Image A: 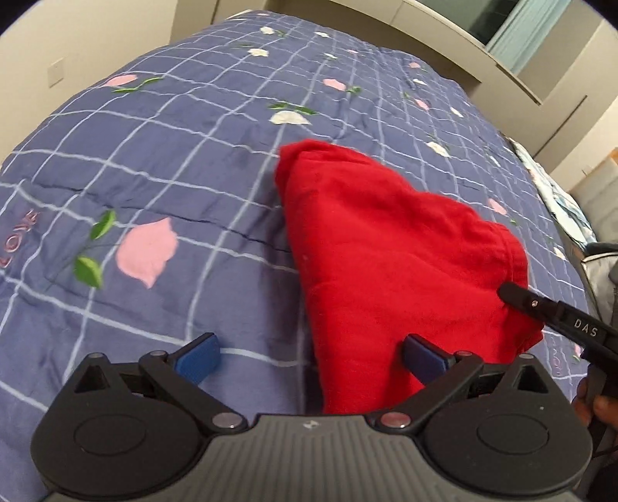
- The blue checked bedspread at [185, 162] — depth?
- Around 22.0 centimeters.
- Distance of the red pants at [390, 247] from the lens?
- Roughly 17.4 centimeters from the viewpoint.
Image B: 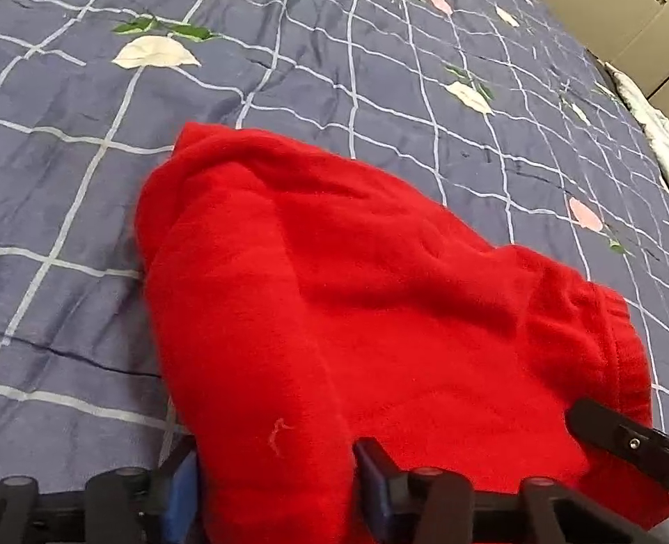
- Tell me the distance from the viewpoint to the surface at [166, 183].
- I'd estimate 17.8 centimeters.
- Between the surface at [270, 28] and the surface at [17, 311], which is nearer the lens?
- The surface at [17, 311] is closest.
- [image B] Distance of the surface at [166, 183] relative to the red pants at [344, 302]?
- Straight line: 7.7 centimeters.
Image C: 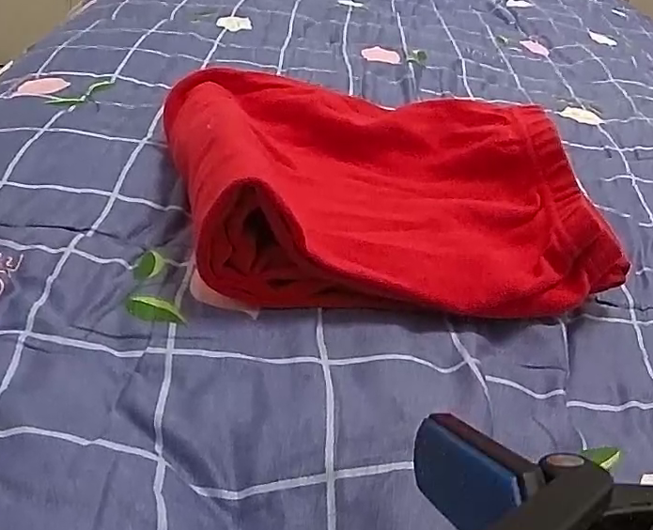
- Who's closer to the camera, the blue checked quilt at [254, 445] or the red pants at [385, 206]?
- The blue checked quilt is closer.
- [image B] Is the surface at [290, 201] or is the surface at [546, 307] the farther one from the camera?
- The surface at [546, 307] sits farther back.
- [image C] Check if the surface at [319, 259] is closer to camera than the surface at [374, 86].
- Yes
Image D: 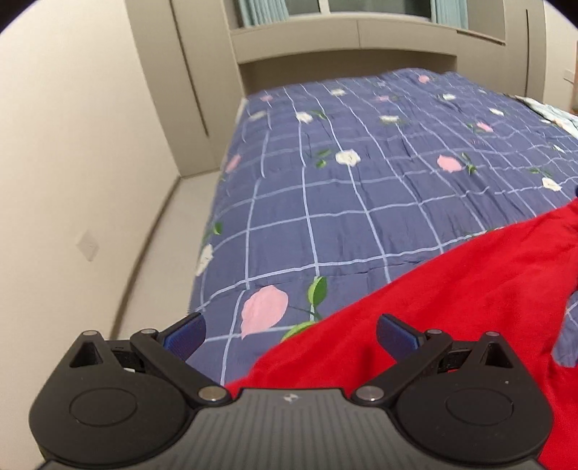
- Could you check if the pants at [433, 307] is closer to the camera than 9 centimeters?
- No
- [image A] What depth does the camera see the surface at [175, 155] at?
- Approximately 21.9 centimeters.
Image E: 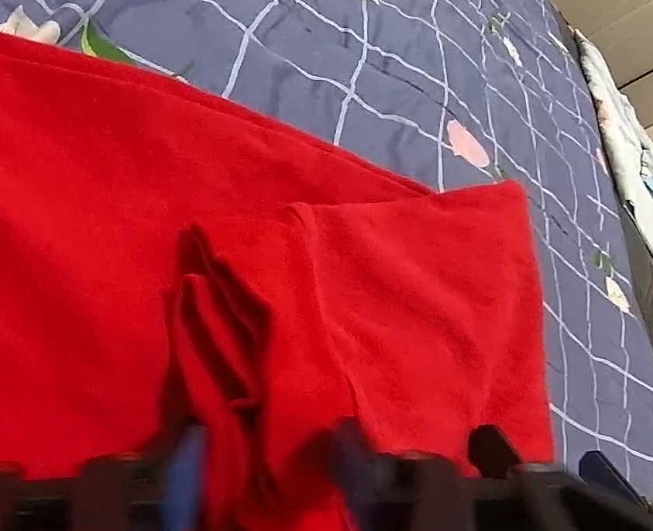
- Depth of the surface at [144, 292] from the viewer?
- That's 16.1 centimeters.
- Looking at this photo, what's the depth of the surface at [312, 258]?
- Roughly 18.9 centimeters.
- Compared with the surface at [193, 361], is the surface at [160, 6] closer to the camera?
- No
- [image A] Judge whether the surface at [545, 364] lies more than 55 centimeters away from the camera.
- No
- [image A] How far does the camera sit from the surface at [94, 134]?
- The camera is 19.0 centimeters from the surface at [94, 134].
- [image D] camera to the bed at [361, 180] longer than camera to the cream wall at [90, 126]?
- No
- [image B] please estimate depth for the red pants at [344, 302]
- 18.8 centimeters or so.
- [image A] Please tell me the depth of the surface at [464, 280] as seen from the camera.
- The depth is 19.6 centimeters.
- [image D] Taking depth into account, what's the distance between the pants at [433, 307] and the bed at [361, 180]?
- roughly 21.7 centimeters
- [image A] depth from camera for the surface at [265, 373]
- Approximately 15.3 centimeters.
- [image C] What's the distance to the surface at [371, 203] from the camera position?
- Depth: 37.6 centimeters.
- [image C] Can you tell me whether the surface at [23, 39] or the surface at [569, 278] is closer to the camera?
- The surface at [569, 278] is the nearer one.
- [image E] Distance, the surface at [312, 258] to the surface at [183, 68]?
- About 10.1 centimeters, straight-line.
